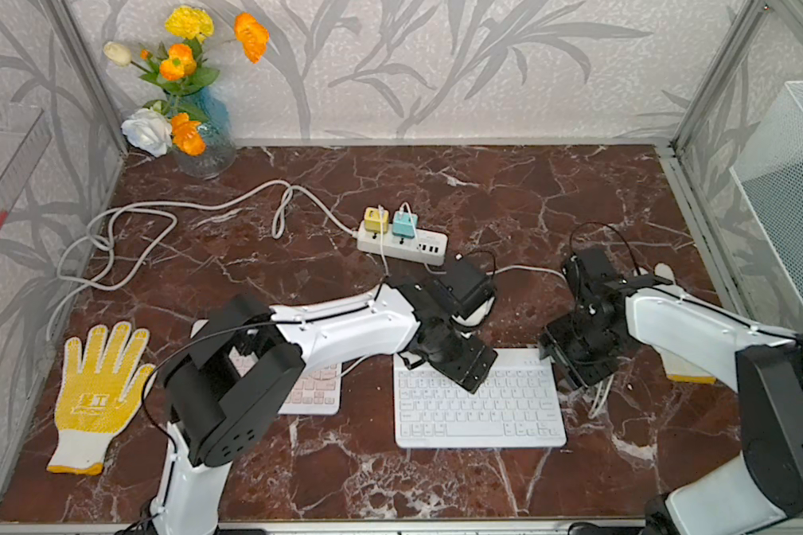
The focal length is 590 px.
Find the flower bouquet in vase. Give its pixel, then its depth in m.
(190, 123), 0.899 m
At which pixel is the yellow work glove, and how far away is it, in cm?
(99, 392), 88.7 cm
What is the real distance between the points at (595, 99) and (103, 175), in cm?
102.7
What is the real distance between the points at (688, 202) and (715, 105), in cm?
19.7
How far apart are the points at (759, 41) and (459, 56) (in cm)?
52.6
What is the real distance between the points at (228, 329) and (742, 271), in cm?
99.5
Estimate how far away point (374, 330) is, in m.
0.60
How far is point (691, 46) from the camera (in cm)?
110.5
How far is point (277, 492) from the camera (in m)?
0.81
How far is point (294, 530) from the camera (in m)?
0.78
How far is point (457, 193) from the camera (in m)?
1.15
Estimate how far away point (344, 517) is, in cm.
78.5
